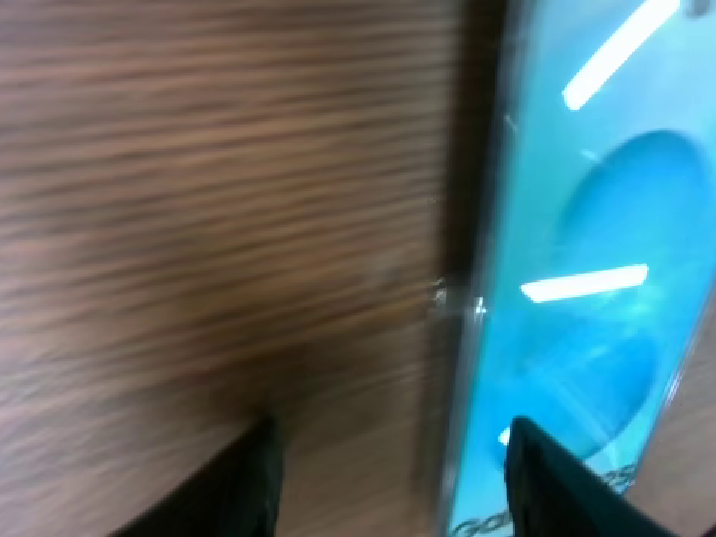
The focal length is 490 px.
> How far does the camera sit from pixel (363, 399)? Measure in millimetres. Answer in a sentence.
Along the camera's viewing axis, pixel (363, 399) is 105 millimetres out.
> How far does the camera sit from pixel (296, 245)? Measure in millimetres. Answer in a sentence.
Along the camera's viewing axis, pixel (296, 245) is 83 millimetres out.
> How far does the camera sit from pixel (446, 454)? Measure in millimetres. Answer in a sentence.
Along the camera's viewing axis, pixel (446, 454) is 123 millimetres out.
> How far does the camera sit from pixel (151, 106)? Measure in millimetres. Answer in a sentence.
Along the camera's viewing axis, pixel (151, 106) is 67 millimetres out.
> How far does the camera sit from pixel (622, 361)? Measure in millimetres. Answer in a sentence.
Along the camera's viewing axis, pixel (622, 361) is 115 millimetres out.
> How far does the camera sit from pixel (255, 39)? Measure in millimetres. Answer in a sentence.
Along the camera's viewing axis, pixel (255, 39) is 67 millimetres out.
